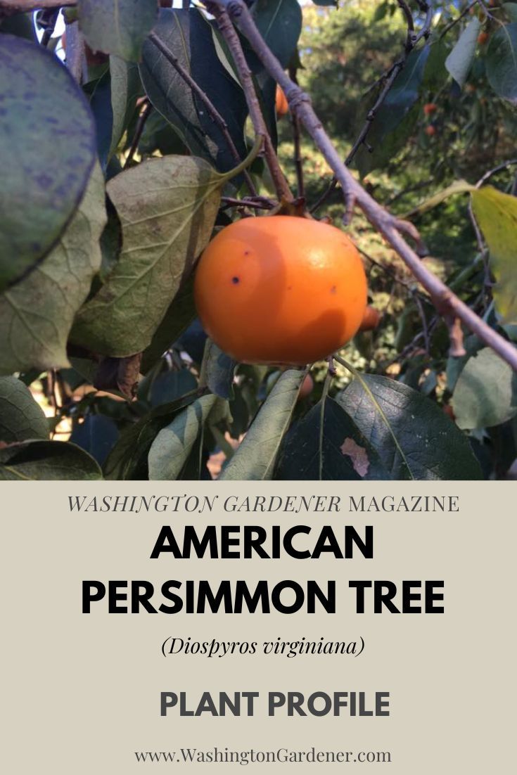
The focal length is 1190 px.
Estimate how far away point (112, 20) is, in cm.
41.7
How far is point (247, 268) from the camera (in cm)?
40.8
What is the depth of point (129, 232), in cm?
43.0
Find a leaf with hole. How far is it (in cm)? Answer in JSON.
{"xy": [408, 430], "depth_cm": 56.0}
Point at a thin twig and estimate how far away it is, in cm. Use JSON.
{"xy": [205, 100], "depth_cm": 51.0}
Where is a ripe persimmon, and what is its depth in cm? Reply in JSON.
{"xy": [281, 290], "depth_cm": 40.6}
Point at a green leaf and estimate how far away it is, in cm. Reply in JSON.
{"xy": [150, 251], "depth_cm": 43.5}
